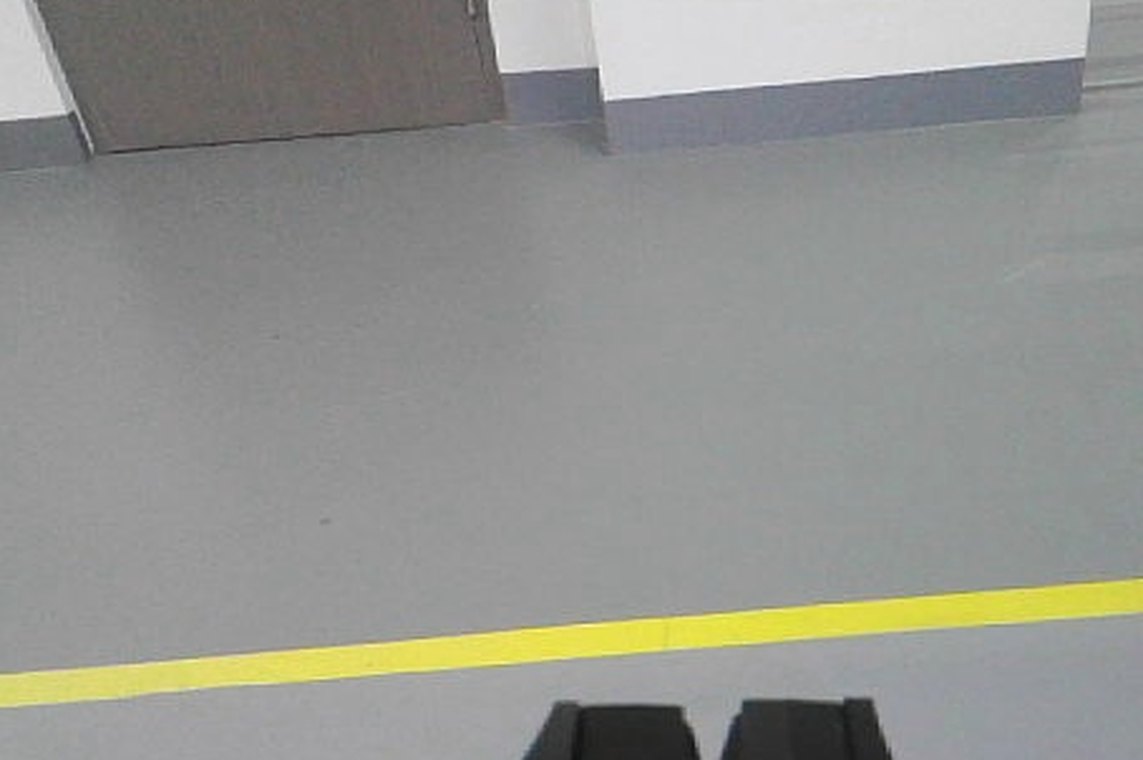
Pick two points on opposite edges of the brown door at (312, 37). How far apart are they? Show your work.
Real span ≈ 98.4 cm
Edge pixels: (51, 37), (492, 37)
Apparent span = 492 - 51 = 441 px
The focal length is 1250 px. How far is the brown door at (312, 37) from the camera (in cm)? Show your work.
Depth = focal length · real span / apparent span = 1250 · 98.4 / 441 = 278.9 cm
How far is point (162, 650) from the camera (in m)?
1.527
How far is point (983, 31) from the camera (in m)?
2.510
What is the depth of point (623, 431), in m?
1.814
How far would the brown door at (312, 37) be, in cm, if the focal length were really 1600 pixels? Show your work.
Depth = focal length · real span / apparent span = 1600 · 98.4 / 441 = 357.0 cm
